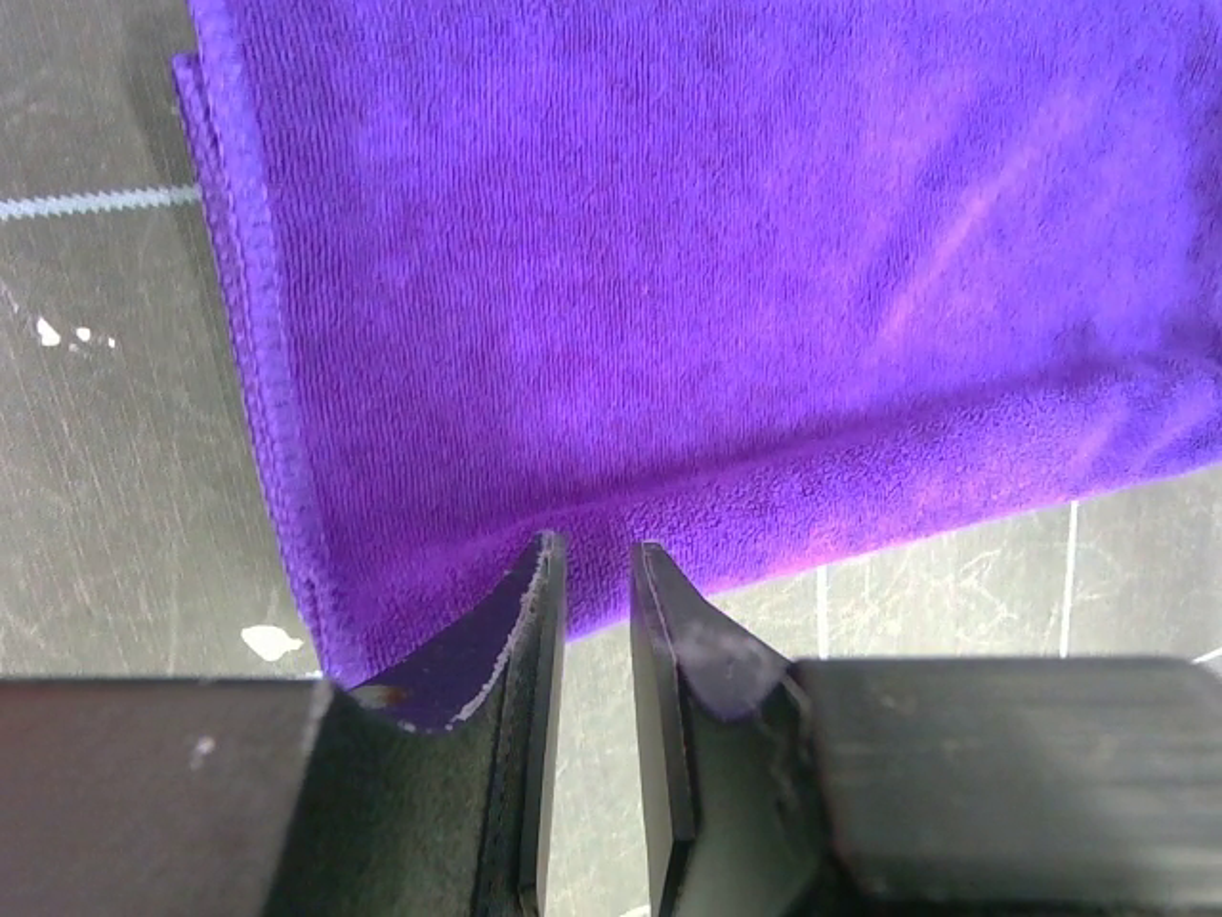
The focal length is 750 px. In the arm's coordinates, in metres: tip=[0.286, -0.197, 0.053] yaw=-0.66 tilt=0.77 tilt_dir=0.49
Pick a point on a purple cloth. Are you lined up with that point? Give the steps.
Purple cloth: at (766, 287)
Going straight down, the gripper lands at: (559, 525)
Error right in the image ≈ 0.052 m
Error up in the image ≈ 0.053 m
Image right, in the arm's axes = (cos(yaw), sin(yaw)) = (cos(-0.66), sin(-0.66)) = (0.790, -0.613)
Image up, in the arm's axes = (-sin(yaw), cos(yaw)) = (0.613, 0.790)
Move = error right × image right + error up × image up = 0.052 × (0.790, -0.613) + 0.053 × (0.613, 0.790) = (0.074, 0.010) m
Target = tip + move = (0.286, -0.197) + (0.074, 0.010) = (0.360, -0.187) m
Distance to move = √(0.074² + 0.010²) = 0.075 m
Lined up (within 0.02 m)? 0.075 ≥ 0.02, so no
